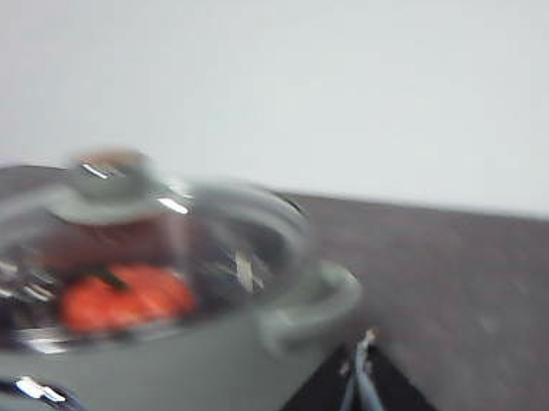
Query: Check whether the distance from the camera to the orange pumpkin seen at x=126, y=299 is below 30 centimeters.
[a] No
[b] Yes
Result: [a] No
Query: Which has the lower depth value, the surface at x=523, y=103 or the pot seen at x=98, y=381?
[a] the pot seen at x=98, y=381
[b] the surface at x=523, y=103
Result: [a] the pot seen at x=98, y=381
Query: Quick one: the surface at x=496, y=356 or the surface at x=312, y=290, which is farther out from the camera?
[a] the surface at x=496, y=356
[b] the surface at x=312, y=290
Result: [a] the surface at x=496, y=356
Query: Range to the surface at x=189, y=75?
[a] 145 centimeters
[b] 233 centimeters
[c] 90 centimeters
Result: [c] 90 centimeters
Query: Please tell me the depth of the surface at x=455, y=323 as seen from the camera.
[a] 539 centimeters
[b] 118 centimeters
[c] 55 centimeters
[d] 252 centimeters
Result: [c] 55 centimeters
Query: Camera-to-surface at x=490, y=323 range?
[a] 223 centimeters
[b] 27 centimeters
[c] 111 centimeters
[d] 55 centimeters
Result: [d] 55 centimeters
